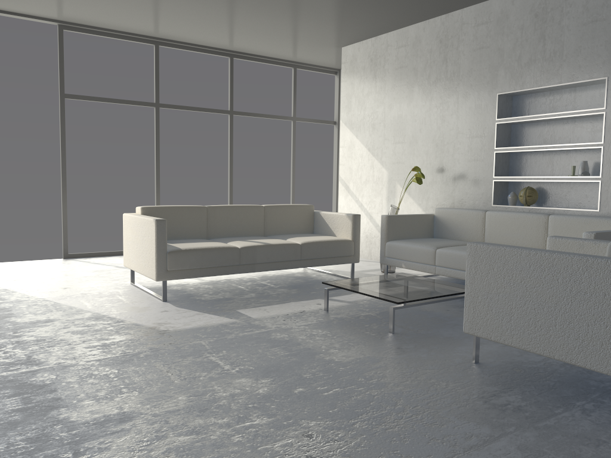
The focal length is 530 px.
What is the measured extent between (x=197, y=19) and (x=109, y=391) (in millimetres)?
4261

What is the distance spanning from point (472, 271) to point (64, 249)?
470cm

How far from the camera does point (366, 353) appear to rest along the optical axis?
8.84 feet

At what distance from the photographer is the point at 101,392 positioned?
2.15 meters

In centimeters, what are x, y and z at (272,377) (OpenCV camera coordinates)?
(-15, 66, 233)

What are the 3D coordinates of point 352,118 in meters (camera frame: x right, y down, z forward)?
(0.55, -1.30, 6.26)

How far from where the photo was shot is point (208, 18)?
5335 mm

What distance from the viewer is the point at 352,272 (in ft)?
15.6

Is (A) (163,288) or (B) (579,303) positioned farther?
(A) (163,288)

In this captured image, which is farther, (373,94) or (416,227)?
(373,94)

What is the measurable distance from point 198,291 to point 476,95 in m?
3.02

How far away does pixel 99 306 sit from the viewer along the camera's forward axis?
11.8 feet

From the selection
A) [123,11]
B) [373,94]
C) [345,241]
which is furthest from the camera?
[373,94]

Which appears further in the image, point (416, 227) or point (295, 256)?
point (416, 227)

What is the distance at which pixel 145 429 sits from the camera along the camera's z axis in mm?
1830

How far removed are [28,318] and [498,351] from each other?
2.75 metres

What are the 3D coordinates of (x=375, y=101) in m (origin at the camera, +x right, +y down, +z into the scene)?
(0.78, -1.43, 5.92)

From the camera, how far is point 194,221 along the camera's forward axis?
14.7ft

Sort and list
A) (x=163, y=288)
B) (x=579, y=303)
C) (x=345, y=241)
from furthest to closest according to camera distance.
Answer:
(x=345, y=241) → (x=163, y=288) → (x=579, y=303)

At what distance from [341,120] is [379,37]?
3.50ft

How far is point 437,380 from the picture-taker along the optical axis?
233 cm

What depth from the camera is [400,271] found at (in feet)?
17.4

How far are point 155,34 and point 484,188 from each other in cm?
395
